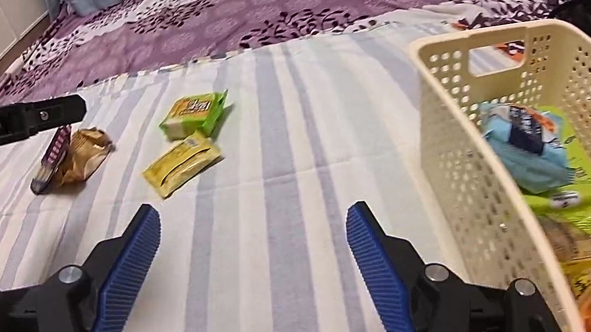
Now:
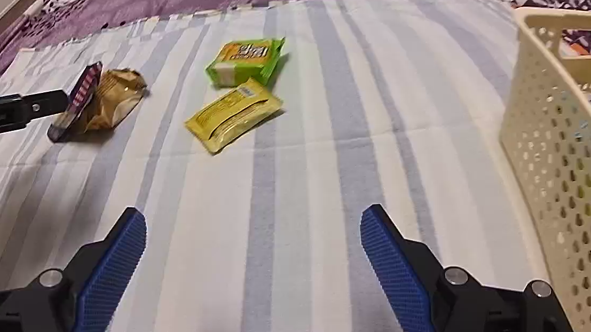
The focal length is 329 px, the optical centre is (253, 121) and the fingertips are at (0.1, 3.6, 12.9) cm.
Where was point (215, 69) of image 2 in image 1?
[166, 124]
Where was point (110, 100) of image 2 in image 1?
[81, 156]
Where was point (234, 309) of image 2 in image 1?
[179, 322]
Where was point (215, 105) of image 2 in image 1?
[166, 156]
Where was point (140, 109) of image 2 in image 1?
[107, 163]
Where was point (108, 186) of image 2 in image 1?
[82, 229]
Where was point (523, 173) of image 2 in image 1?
[446, 190]
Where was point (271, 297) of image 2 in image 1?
[206, 311]
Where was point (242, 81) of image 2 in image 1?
[189, 133]
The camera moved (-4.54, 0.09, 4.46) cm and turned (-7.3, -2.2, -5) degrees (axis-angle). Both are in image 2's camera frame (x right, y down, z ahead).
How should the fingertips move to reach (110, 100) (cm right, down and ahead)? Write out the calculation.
Match in image 1: (81, 156)
Lens distortion: too large to triangulate
Estimated depth ~ 33.1 cm
Right of the camera ~ -15.5 cm
Down from the camera ~ -2.3 cm
Offset = (right, down, depth) - fingertips = (-15.5, -2.3, 33.1) - (0.1, 3.6, 12.9) = (-15.6, -5.9, 20.2) cm
Between the fingers? no
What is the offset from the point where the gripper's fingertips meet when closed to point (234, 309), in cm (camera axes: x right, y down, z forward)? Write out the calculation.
Match in image 1: (179, 322)
Lens distortion: too large to triangulate
Estimated depth ~ 17.3 cm
Right of the camera ~ -1.1 cm
Down from the camera ~ 11.2 cm
Offset = (right, down, depth) - fingertips = (-1.1, 11.2, 17.3) - (0.1, 3.6, 12.9) = (-1.2, 7.6, 4.4) cm
Between the fingers? no
